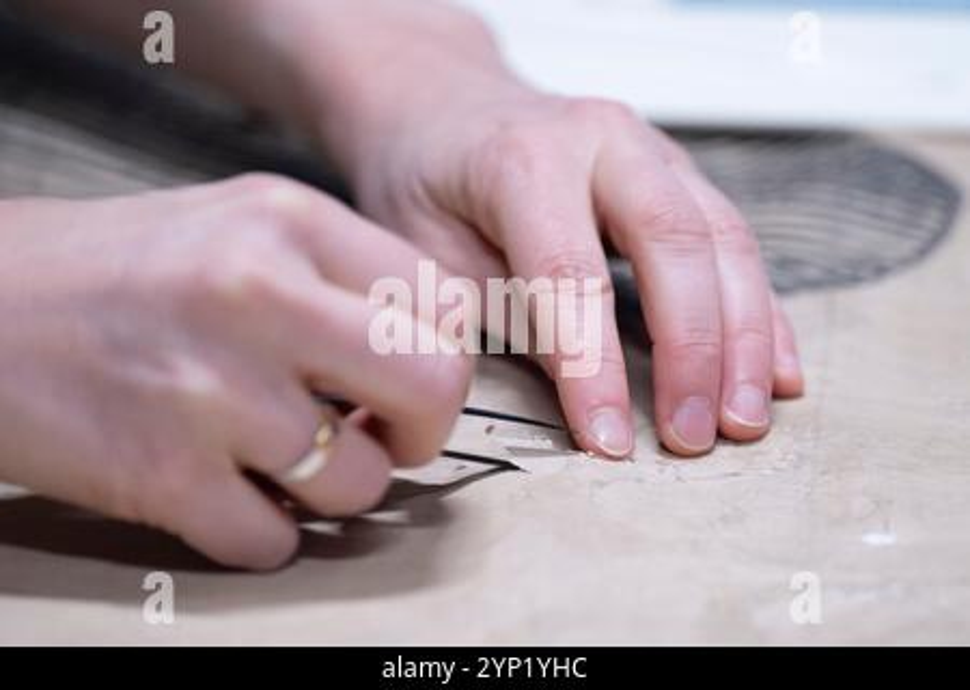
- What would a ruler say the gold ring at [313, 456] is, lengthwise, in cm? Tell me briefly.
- That's around 1.9 cm.
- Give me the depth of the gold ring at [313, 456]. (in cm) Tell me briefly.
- It's roughly 48.9 cm from the lens.
